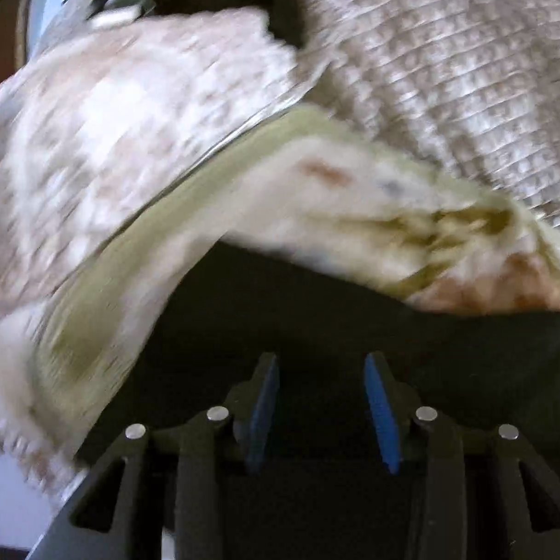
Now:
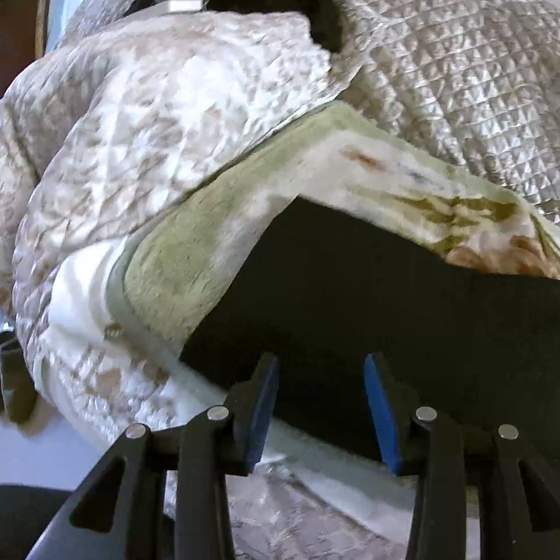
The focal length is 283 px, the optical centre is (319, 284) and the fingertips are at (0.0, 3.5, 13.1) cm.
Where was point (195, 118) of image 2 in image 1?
[106, 153]
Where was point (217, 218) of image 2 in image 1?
[126, 276]
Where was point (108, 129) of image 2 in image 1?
[20, 180]
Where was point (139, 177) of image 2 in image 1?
[59, 226]
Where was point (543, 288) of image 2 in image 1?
[545, 331]
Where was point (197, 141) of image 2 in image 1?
[111, 178]
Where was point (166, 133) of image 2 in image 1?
[76, 175]
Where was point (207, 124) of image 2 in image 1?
[121, 157]
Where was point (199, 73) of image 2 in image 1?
[107, 100]
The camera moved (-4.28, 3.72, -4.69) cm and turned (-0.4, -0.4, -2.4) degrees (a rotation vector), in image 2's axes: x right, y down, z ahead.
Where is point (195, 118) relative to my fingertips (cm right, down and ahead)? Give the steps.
Same point in image 1: (106, 153)
Lens distortion: too large to triangulate
Depth ≈ 18.8 cm
Right of the camera ≈ -10.2 cm
Down from the camera ≈ -13.7 cm
Offset = (right, down, depth) - fingertips = (-10.2, -13.7, 18.8) - (0.0, 3.5, 13.1) = (-10.2, -17.2, 5.7) cm
Is that point where the fingertips would close? no
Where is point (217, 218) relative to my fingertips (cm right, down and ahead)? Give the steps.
Same point in image 1: (126, 276)
Lens distortion: too large to triangulate
Depth ≈ 19.1 cm
Right of the camera ≈ -7.3 cm
Down from the camera ≈ -4.8 cm
Offset = (right, down, depth) - fingertips = (-7.3, -4.8, 19.1) - (0.0, 3.5, 13.1) = (-7.3, -8.3, 6.0) cm
Is that point where the fingertips would close? no
